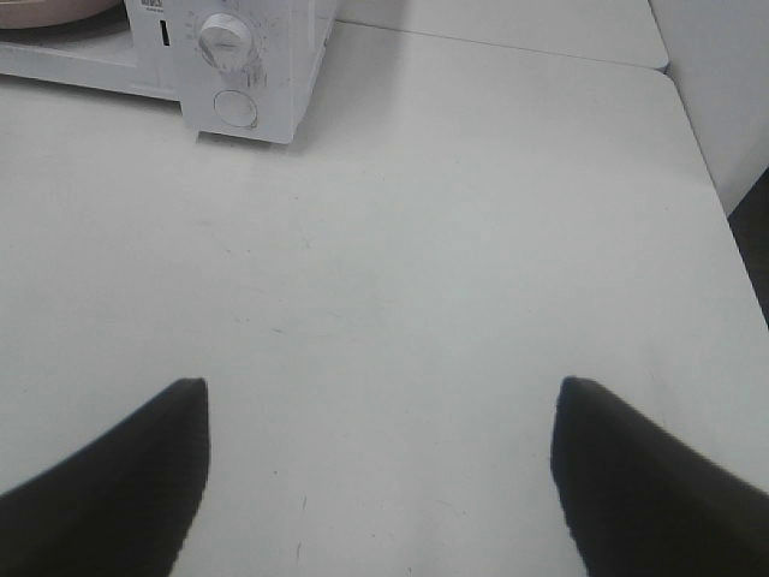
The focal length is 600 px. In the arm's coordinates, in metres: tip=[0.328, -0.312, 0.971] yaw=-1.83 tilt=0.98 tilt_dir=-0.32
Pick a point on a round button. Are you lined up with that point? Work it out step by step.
Round button: pixel (236, 108)
Spot straight below the gripper: below the image
Gap right in the image ≈ -0.094 m
Gap up in the image ≈ 0.346 m
Image right, in the arm's axes = (cos(yaw), sin(yaw)) = (cos(-1.83), sin(-1.83)) = (-0.256, -0.967)
Image up, in the arm's axes = (-sin(yaw), cos(yaw)) = (0.967, -0.256)
Move = gap right · image right + gap up · image up = -0.094 · (-0.256, -0.967) + 0.346 · (0.967, -0.256) = (0.359, 0.002) m
Goal = tip + move = (0.328, -0.312) + (0.359, 0.002) = (0.687, -0.310) m
Distance to move = √(0.359² + 0.002²) = 0.359 m
Lined up (within 0.02 m)? 0.359 ≥ 0.02, so no
